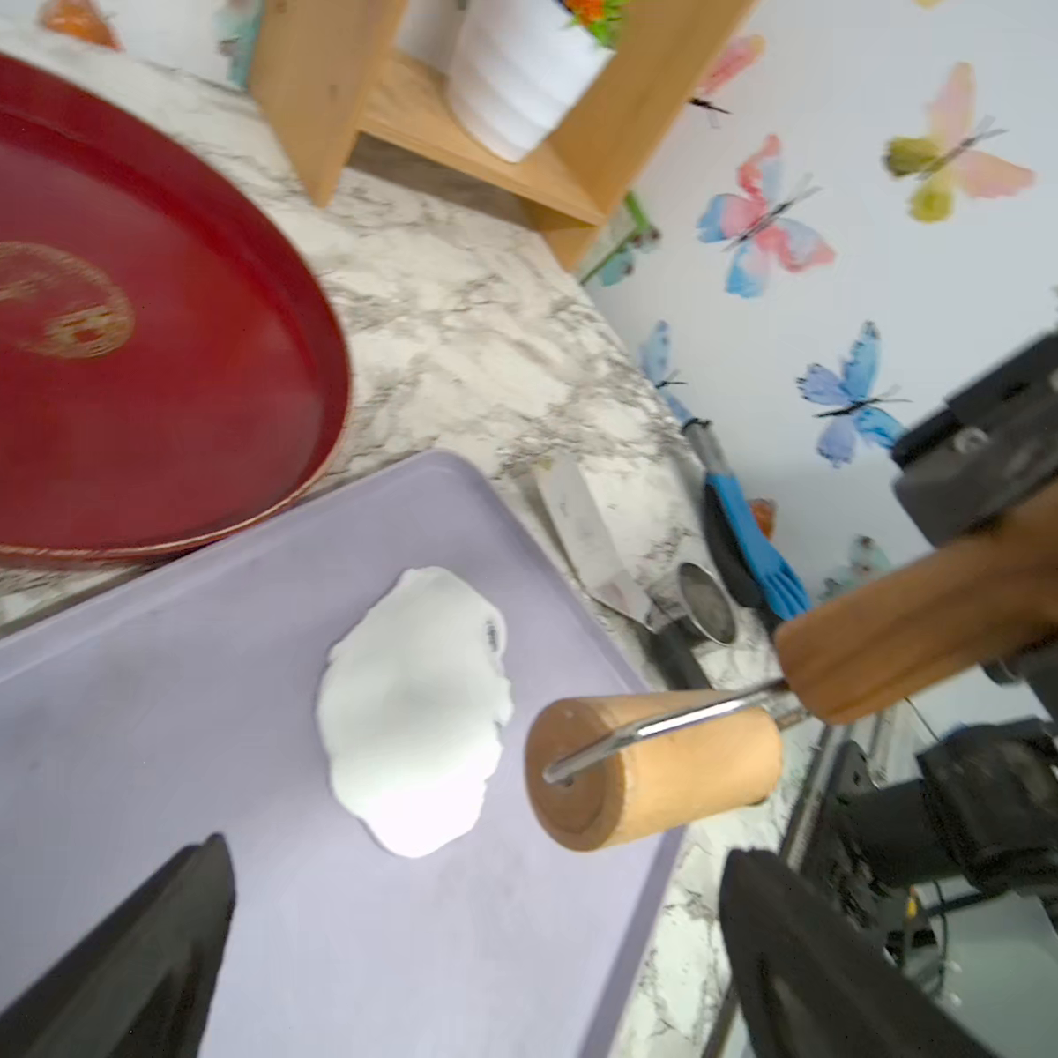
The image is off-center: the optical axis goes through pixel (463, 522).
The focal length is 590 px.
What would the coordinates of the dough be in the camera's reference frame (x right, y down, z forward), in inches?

(-1.1, 3.0, 11.7)

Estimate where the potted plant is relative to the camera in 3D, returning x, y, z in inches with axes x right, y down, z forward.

(1.9, -14.8, 19.1)

